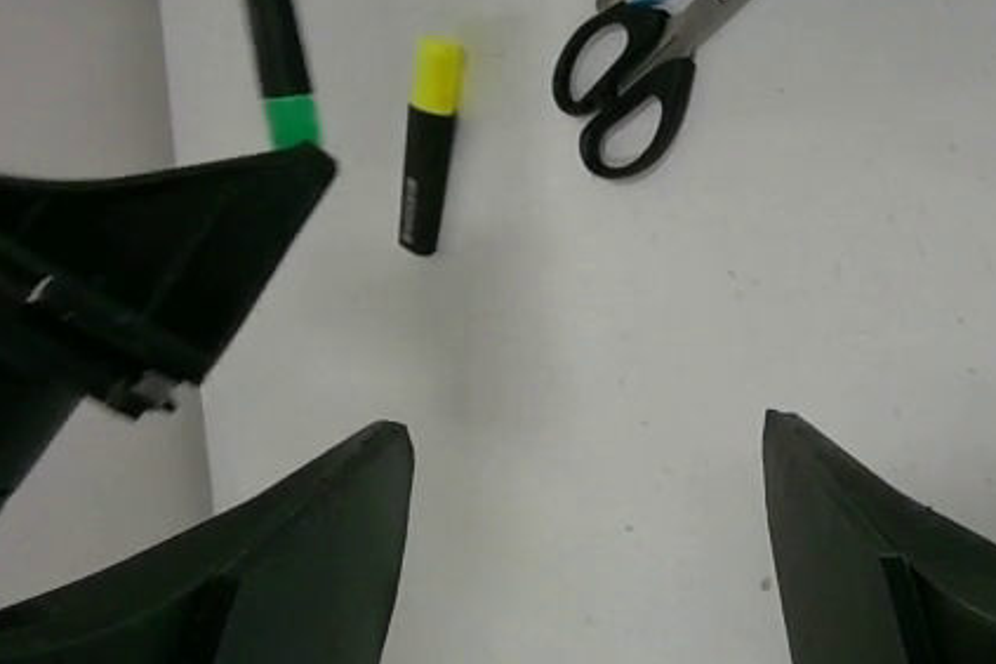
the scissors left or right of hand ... Right.
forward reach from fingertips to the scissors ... 0.213 m.
